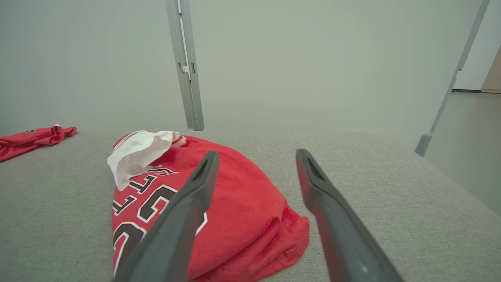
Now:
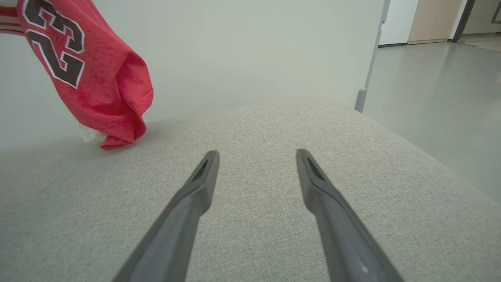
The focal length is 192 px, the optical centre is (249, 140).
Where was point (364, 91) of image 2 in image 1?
[429, 136]
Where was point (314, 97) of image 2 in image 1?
[376, 136]
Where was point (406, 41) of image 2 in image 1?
[479, 89]
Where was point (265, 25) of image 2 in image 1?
[334, 59]
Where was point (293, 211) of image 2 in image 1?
hidden
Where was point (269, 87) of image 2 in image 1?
[325, 117]
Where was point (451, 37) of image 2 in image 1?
out of view
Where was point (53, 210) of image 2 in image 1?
hidden
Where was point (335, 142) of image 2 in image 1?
[401, 187]
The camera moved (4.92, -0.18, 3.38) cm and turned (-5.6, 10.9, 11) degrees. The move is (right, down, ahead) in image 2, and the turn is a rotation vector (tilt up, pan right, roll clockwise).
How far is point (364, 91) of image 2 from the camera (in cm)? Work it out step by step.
Match in image 1: (429, 136)
Lens distortion: too large to triangulate
Estimated depth ≈ 86.8 cm
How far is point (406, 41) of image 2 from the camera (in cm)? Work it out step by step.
Match in image 1: (479, 89)
Lens distortion: too large to triangulate
Estimated depth ≈ 343.4 cm
